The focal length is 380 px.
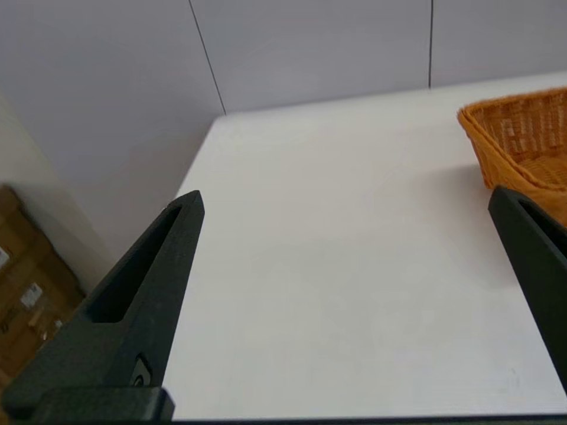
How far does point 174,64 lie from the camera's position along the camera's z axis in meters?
0.678

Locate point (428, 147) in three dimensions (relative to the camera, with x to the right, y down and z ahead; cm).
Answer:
(21.2, -9.5, 53.9)

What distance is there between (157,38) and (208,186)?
28.6cm

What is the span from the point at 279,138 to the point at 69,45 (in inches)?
14.85

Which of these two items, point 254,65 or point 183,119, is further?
point 183,119

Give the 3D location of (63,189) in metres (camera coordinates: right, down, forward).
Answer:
(-0.478, -0.051, 0.885)

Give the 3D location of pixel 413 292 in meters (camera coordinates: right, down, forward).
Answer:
(0.127, 0.078, 0.360)

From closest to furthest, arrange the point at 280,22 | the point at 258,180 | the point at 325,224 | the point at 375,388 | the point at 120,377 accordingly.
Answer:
the point at 120,377 < the point at 375,388 < the point at 325,224 < the point at 258,180 < the point at 280,22

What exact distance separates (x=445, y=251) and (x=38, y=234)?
95.6cm

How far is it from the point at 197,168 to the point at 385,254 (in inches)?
12.98

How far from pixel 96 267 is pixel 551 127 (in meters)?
1.053

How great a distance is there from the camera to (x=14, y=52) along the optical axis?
68.1 centimetres

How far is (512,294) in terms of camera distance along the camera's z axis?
0.336 metres

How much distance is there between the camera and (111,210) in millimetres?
894

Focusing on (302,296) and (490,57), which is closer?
(302,296)

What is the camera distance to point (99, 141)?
0.782 m

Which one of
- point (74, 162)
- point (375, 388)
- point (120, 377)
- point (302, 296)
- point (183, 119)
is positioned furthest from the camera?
point (74, 162)

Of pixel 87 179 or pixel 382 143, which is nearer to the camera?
pixel 382 143

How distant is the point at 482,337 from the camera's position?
1.021 ft

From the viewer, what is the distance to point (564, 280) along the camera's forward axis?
0.079 m

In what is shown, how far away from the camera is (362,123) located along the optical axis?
625 millimetres

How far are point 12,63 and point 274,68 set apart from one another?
43.9 centimetres

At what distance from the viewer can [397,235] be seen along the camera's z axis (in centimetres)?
42.1
